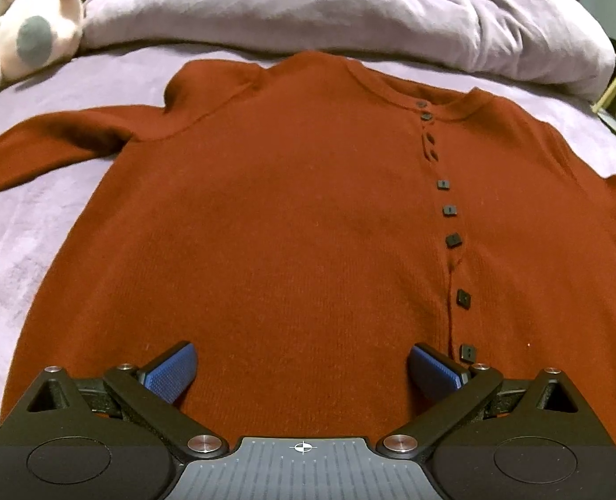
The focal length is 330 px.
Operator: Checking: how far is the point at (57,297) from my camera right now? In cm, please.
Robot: Roughly 13.8 centimetres
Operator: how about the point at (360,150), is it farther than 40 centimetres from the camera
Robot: No
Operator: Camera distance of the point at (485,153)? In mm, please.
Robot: Roughly 267 millimetres
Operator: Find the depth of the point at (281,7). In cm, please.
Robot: Roughly 33.6 centimetres
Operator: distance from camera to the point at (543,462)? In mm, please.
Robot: Roughly 43 millimetres
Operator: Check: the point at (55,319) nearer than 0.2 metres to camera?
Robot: Yes
